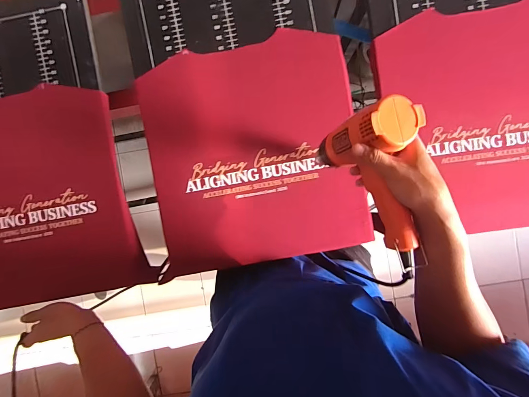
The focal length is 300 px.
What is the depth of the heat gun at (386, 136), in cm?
40.7
